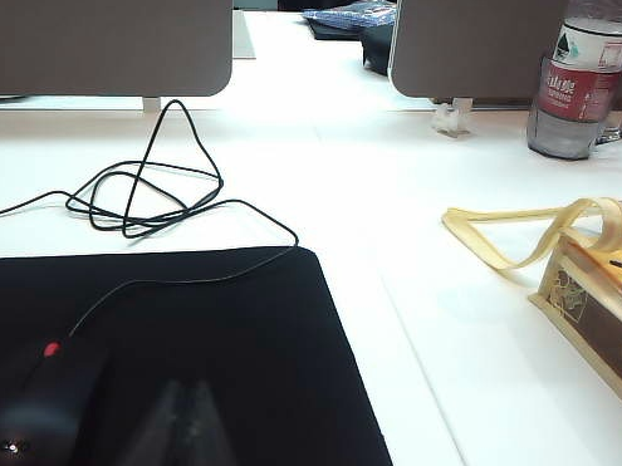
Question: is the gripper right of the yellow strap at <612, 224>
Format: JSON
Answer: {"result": false}

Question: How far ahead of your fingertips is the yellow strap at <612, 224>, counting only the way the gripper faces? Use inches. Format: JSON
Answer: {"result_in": 8.6}

